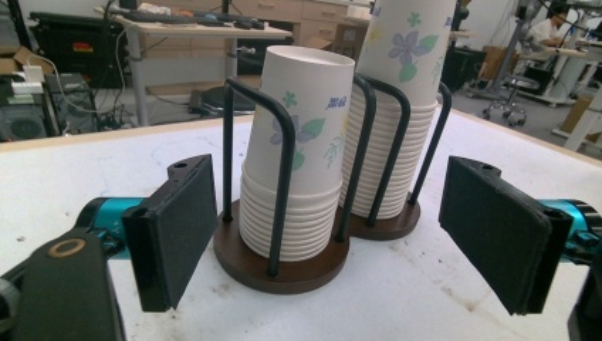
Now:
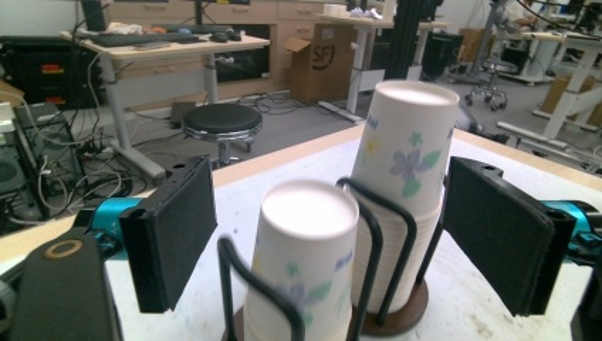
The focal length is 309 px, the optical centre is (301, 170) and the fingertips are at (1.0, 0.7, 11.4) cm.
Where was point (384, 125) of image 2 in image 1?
[385, 10]
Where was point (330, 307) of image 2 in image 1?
[321, 150]
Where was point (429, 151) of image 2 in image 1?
[427, 34]
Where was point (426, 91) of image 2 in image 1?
out of view
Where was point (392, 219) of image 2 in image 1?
[388, 105]
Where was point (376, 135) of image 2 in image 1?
[378, 22]
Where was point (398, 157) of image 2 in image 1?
[397, 39]
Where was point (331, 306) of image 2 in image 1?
[323, 150]
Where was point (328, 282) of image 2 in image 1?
[321, 119]
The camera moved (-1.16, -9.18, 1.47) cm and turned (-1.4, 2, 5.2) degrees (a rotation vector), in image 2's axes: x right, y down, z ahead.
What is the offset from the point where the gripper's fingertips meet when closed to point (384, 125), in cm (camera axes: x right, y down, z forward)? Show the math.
Match in image 1: (385, 10)
Lens distortion: small
With the camera's turn undone = (385, 10) rotated by (1.4, -2, -5.2) degrees = (359, -5)
Disparity in y = -5 − 125 = -130 px
Pixels from centre = -5 − 170 = -175 px
Depth = (focal length × move down − pixels from centre × move ahead) / disparity = (309 × (-9.18) − (-175) × 1.47) / (-130) = (-2836.62 − (-257.25)) / (-130) = -2579.37 / (-130) = 19.8 cm
Right of the camera = (x − centre x) × depth / focal length = (384 − 301) × 19.8 / 309 = 5.3 cm
Down from the camera = (y − centre y) × depth / focal length = (125 − 170) × 19.8 / 309 = -2.9 cm
From the fingertips = (right, down, depth) − fingertips = (5.3, -2.9, 19.8) − (1.0, 0.7, 11.4) = (4.3, -3.6, 8.4) cm
Would the fingertips close on that exact spot? no
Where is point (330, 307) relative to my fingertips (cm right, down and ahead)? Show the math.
Match in image 1: (321, 150)
Lens distortion: small
With the camera's turn undone = (321, 150) rotated by (1.4, -2, -5.2) degrees = (308, 141)
Disparity in y = 141 − 307 = -166 px
Pixels from centre = 141 − 170 = -29 px
Depth = (focal length × move down − pixels from centre × move ahead) / disparity = (309 × (-9.18) − (-29) × 1.47) / (-166) = (-2836.62 − (-42.63)) / (-166) = -2793.99 / (-166) = 16.8 cm
Right of the camera = (x − centre x) × depth / focal length = (330 − 301) × 16.8 / 309 = 1.6 cm
Down from the camera = (y − centre y) × depth / focal length = (307 − 170) × 16.8 / 309 = 7.4 cm
From the fingertips = (right, down, depth) − fingertips = (1.6, 7.4, 16.8) − (1.0, 0.7, 11.4) = (0.6, 6.7, 5.4) cm
Would the fingertips close on that exact spot? no
